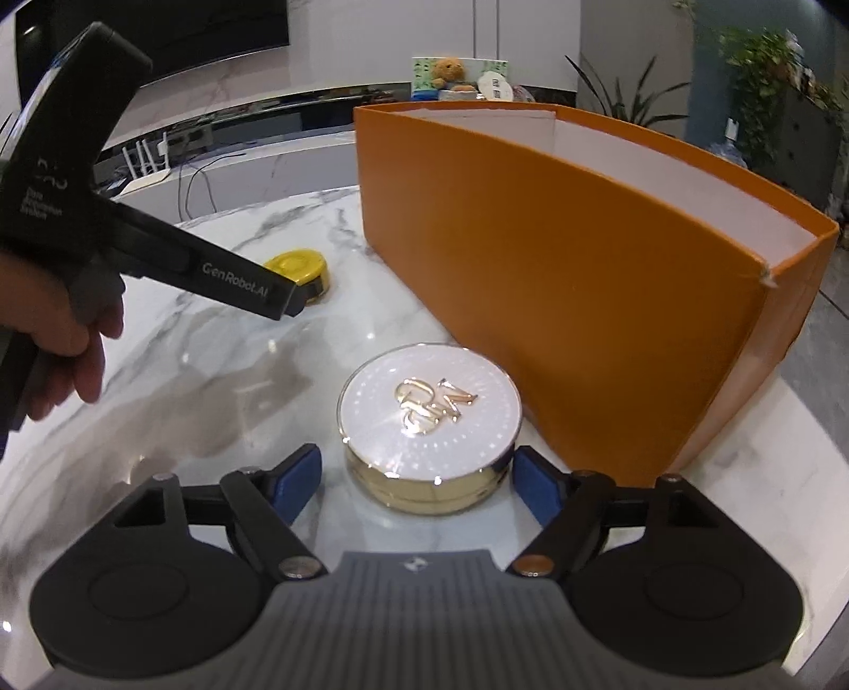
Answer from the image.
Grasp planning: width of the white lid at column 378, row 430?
Maybe 6.3 cm.
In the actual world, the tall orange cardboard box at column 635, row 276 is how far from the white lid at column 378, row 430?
They're about 9.2 cm apart.
